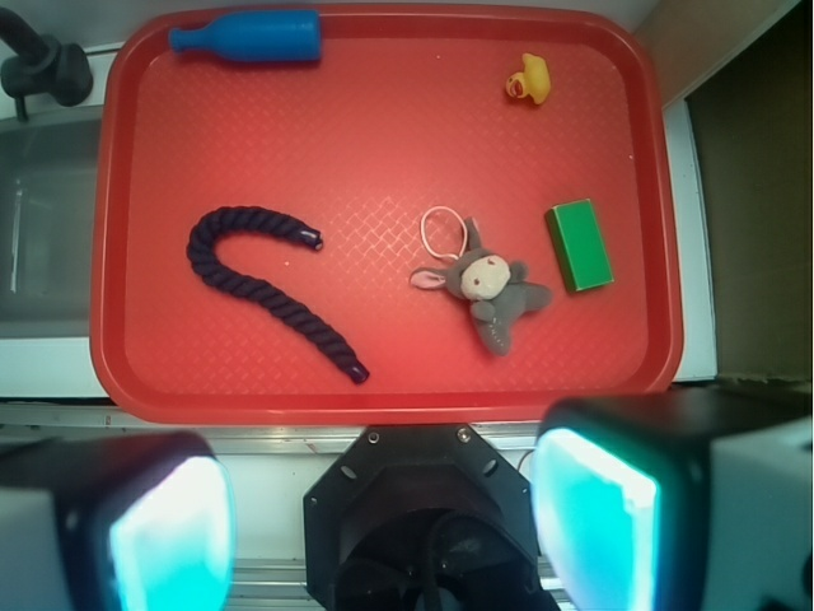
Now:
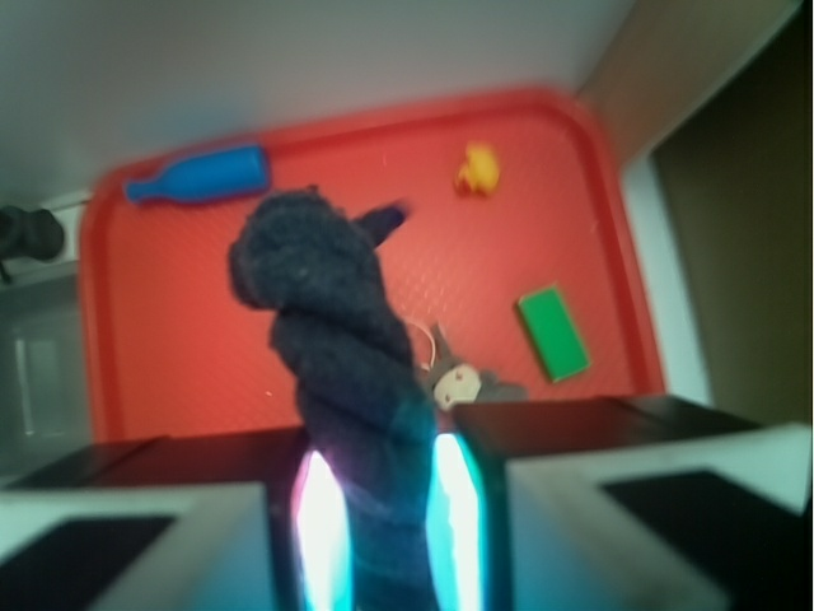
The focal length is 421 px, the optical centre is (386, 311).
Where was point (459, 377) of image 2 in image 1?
[491, 262]
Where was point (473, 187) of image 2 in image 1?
[523, 96]
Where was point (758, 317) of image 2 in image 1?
[778, 255]
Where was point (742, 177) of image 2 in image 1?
[779, 120]
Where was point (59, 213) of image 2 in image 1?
[90, 57]
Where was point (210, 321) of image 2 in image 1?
[237, 183]
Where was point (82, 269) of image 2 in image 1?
[106, 113]
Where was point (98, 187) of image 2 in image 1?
[140, 31]
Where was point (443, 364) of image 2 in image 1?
[473, 254]
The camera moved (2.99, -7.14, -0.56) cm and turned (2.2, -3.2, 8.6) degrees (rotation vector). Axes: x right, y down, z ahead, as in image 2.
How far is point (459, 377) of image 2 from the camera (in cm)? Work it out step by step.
In image 1: (491, 262)
Lens distortion: small
With the camera's turn undone = (491, 262) rotated by (-2.2, 3.2, -8.6) degrees = (508, 261)
Shift in y = 261 - 377 = -116 px
Pixels from centre = 261 - 311 = -50 px
Depth = (focal length · move down - pixels from centre · move ahead) / shift = (421 · (-7.14) - (-50) · (-0.56)) / (-116) = (-3005.94 - 28) / (-116) = -3033.94 / (-116) = 26.2 cm
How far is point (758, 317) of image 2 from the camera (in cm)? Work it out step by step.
In image 1: (778, 255)
Lens distortion: too large to triangulate
Depth by eye ≈ 24.7 cm
